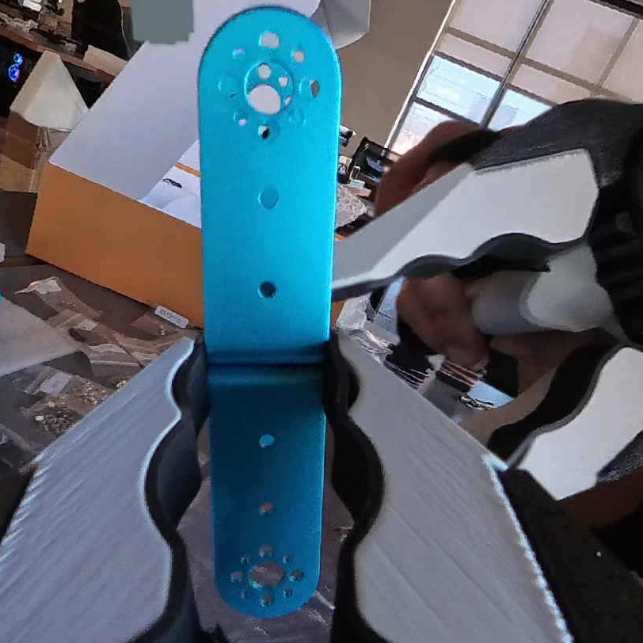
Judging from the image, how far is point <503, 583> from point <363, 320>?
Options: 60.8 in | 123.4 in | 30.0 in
30.0 in
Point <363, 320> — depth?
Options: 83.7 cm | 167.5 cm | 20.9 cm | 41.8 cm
83.7 cm
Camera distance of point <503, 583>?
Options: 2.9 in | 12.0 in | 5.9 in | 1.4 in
2.9 in
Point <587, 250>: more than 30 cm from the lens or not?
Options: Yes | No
No
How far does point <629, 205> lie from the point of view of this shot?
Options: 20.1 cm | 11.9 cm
20.1 cm
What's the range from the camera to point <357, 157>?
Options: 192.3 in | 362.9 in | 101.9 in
192.3 in
